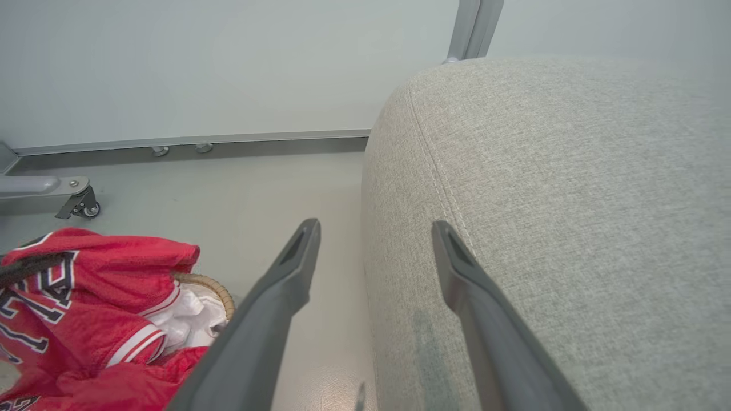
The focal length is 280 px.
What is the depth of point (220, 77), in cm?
52.8
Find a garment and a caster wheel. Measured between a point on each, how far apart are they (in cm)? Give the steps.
Garment: pixel (77, 329), depth ≈ 25.0 cm
Caster wheel: pixel (89, 212), depth ≈ 55.1 cm
Offset in the image plane ≈ 30.8 cm
Depth offset = 55.1 - 25.0 = 30.1 cm
Total distance = √(offset in the image plane² + depth offset²) = √(30.8² + 30.1²) = 43.1 cm
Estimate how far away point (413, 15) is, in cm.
48.6
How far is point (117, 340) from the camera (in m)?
0.268
